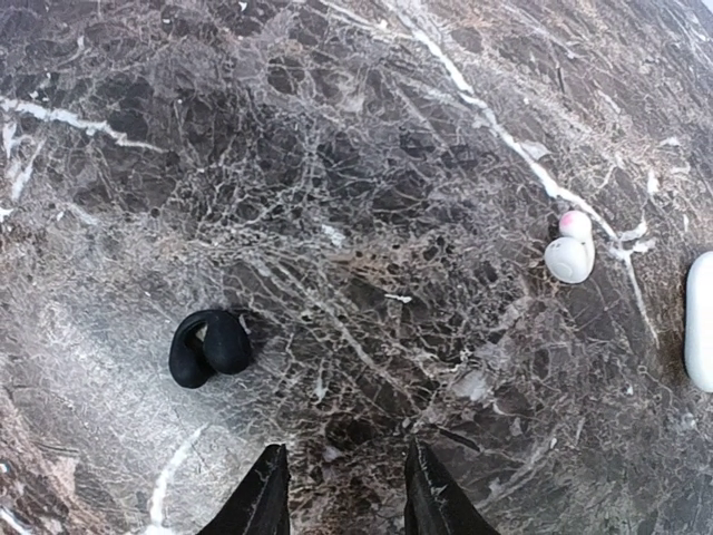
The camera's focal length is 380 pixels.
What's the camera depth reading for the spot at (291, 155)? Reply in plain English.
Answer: It's about 12.7 centimeters away.
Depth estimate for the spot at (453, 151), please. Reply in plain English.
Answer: I'd say 13.3 centimeters.
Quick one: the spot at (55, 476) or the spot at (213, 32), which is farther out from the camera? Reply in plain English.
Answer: Looks like the spot at (213, 32).
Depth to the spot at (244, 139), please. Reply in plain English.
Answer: That's 12.7 centimeters.
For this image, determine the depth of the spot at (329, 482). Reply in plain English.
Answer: Approximately 11.0 centimeters.
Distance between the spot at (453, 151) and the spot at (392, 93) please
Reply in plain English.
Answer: roughly 3.2 centimeters
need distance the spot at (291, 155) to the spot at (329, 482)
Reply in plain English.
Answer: The distance is about 11.0 centimeters.
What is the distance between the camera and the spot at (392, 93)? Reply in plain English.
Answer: Looks like 13.5 centimeters.
